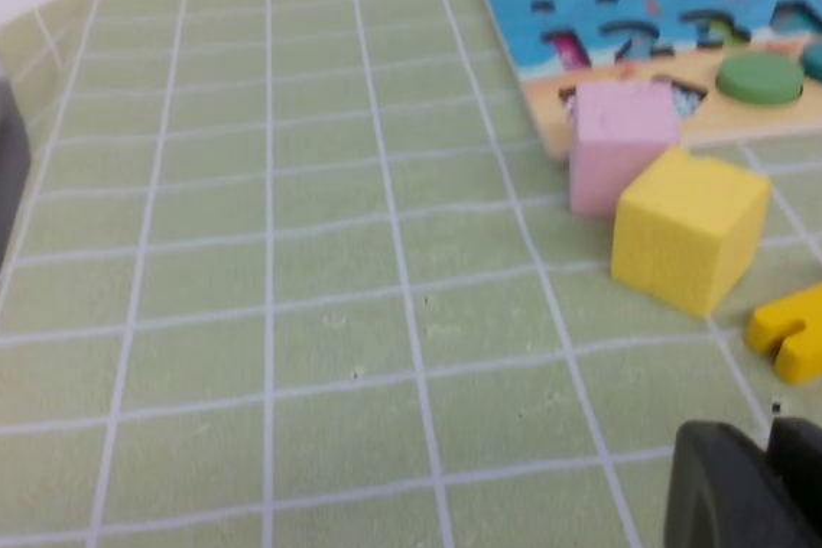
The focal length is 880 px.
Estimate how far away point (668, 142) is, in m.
0.311
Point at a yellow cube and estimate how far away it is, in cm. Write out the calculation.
Location: (688, 229)
Edge pixels: (659, 300), (712, 158)
Apparent size = √((712 − 659)² + (300 − 158)²) = 152 px
Physical size ≈ 5.2 cm
Distance from the camera = focal length × physical size / apparent size = 880 × 5.2 / 152 = 30.1 cm
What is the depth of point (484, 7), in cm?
48.6
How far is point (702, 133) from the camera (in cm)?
37.2
